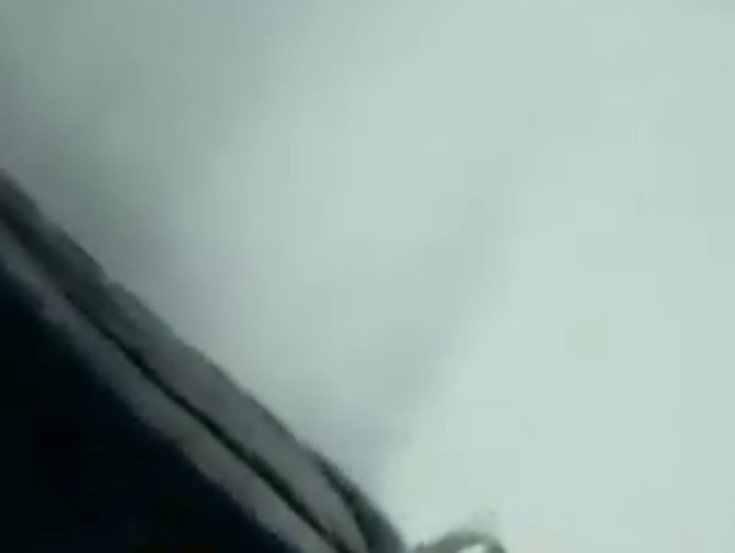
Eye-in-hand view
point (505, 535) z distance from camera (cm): 17
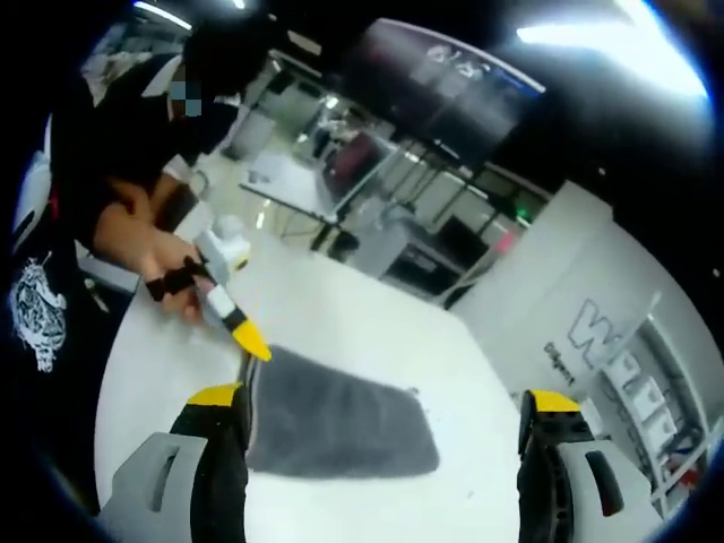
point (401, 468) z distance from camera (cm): 31
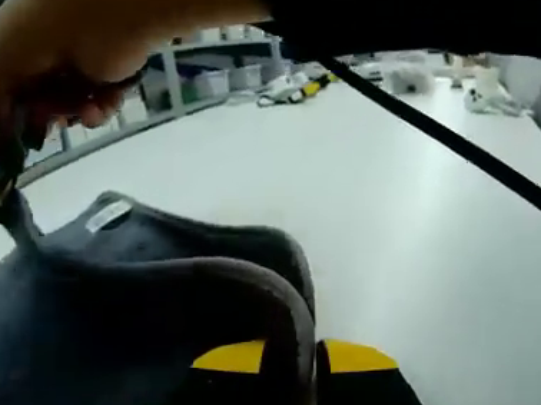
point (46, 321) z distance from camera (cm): 16
